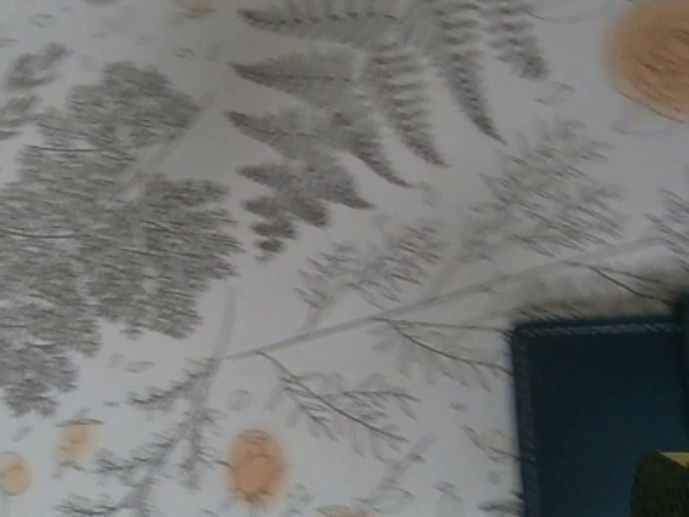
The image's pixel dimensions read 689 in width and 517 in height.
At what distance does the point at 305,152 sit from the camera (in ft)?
0.73

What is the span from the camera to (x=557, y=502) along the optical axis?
0.586ft

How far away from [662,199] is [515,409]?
70 mm

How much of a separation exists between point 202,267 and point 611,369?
127 millimetres

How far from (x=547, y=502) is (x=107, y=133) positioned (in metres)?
0.19

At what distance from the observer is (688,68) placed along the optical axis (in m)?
0.19

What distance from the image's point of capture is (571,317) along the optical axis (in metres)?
0.19

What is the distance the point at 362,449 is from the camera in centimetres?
20.4

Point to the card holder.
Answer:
(630,456)

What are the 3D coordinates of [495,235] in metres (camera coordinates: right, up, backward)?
(0.044, 0.007, -0.202)

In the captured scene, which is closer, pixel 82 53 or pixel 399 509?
pixel 399 509

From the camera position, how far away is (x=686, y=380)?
0.17 metres

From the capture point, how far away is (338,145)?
0.721 feet

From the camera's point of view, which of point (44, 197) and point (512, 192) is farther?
point (44, 197)

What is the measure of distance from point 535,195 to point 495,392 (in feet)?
0.19

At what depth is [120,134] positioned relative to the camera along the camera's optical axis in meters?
0.24

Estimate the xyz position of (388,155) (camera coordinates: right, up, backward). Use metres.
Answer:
(0.014, 0.032, -0.215)

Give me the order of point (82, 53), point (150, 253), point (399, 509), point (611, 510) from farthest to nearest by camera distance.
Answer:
point (82, 53) > point (150, 253) > point (399, 509) > point (611, 510)
